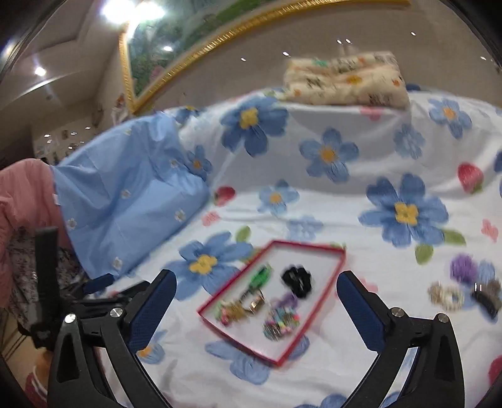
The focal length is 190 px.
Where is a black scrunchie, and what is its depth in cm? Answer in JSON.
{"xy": [296, 279], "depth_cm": 38.1}
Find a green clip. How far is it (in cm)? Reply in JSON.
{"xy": [260, 275], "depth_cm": 43.5}
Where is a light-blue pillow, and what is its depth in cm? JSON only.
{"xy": [125, 195], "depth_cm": 71.8}
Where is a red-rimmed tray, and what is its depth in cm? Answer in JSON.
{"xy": [340, 262], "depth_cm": 36.8}
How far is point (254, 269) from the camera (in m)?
0.47
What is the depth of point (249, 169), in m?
0.69
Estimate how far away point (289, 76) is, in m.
0.57
